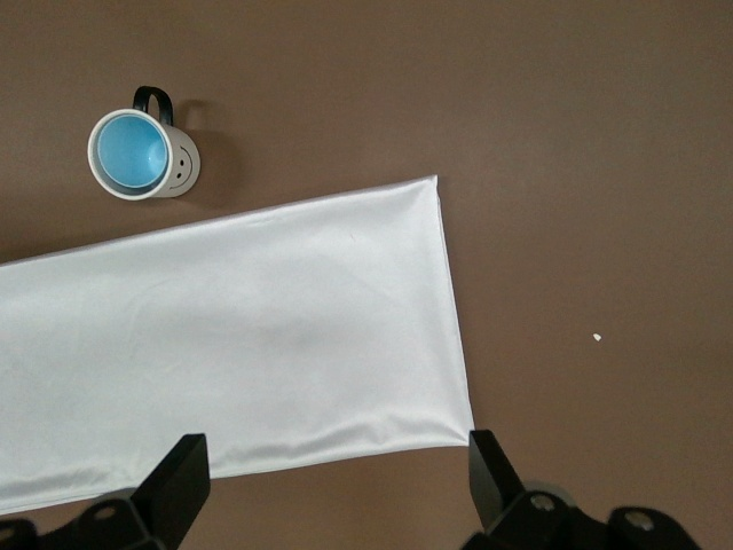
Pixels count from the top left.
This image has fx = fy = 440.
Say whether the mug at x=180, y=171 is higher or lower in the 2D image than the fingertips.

higher

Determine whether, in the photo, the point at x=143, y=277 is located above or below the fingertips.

above

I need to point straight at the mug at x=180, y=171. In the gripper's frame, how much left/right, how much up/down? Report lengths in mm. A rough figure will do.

left by 201 millimeters, up by 140 millimeters

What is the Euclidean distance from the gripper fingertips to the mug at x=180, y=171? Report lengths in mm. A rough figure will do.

435 millimeters

